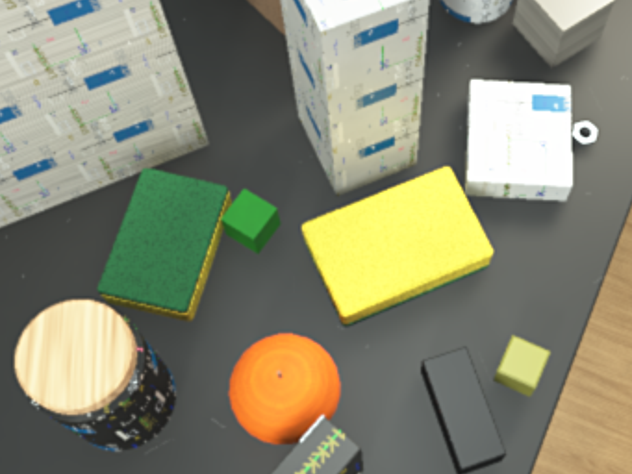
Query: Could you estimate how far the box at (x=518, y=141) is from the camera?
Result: 685 mm from the camera.
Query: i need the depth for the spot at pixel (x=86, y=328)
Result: 554 mm from the camera.
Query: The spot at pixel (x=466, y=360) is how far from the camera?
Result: 622 mm, roughly.
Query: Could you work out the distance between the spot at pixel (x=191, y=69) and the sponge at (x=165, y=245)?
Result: ~156 mm
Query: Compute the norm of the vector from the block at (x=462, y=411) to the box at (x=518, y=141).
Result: Roughly 203 mm in a straight line.
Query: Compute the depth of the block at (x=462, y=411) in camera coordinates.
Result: About 610 mm.
